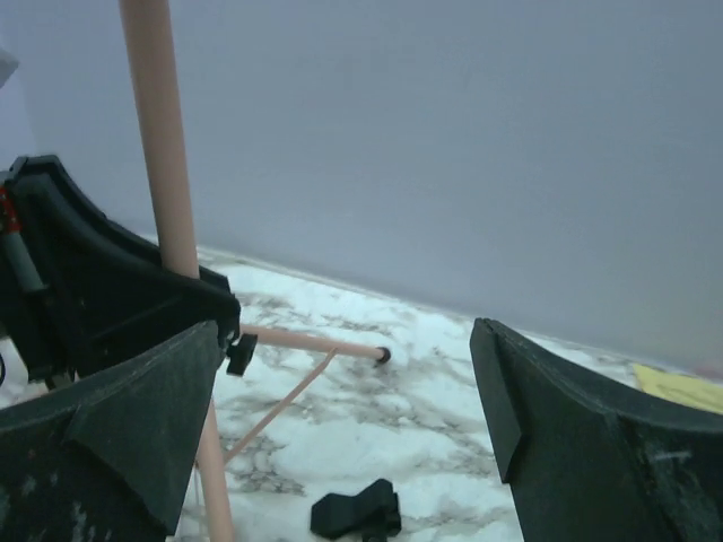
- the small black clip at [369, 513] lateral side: Right
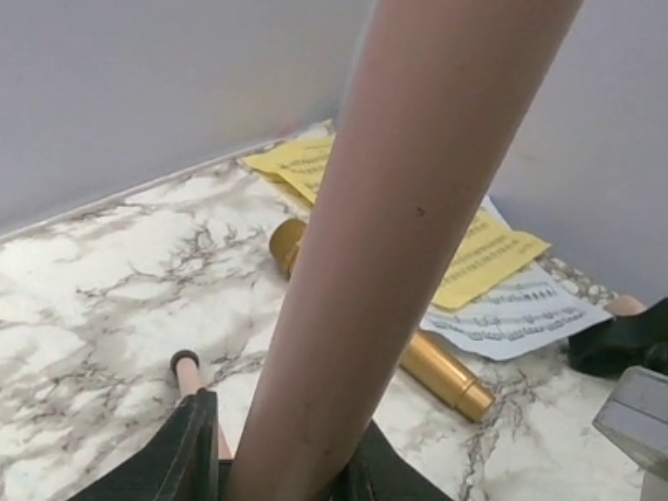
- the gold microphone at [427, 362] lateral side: Right
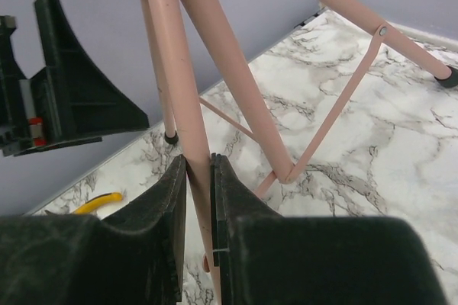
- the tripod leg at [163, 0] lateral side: Left
